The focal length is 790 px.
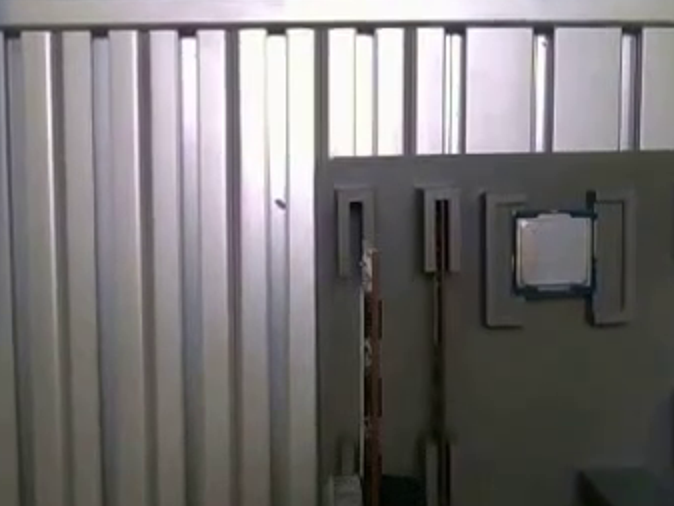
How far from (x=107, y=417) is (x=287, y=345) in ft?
0.30

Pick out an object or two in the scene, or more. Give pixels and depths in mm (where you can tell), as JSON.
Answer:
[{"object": "small square chip", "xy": [551, 251], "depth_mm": 344}, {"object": "ram", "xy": [367, 353]}]

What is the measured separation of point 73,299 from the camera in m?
0.36

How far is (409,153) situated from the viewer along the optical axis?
357mm

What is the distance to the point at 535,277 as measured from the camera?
34.5 cm

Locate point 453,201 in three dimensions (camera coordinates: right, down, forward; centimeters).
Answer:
(4.8, -2.2, 33.3)

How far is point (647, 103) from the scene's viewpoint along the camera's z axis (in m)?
0.36

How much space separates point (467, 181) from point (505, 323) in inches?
2.53

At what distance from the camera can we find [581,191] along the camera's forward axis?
13.87 inches

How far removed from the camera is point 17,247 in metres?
0.36

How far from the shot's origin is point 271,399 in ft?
1.19

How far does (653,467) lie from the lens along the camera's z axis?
36.5 centimetres

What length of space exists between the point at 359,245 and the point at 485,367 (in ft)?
0.26

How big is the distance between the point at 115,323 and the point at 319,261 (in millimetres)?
98

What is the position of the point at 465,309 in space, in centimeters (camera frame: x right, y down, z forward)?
(5.7, 2.5, 35.6)
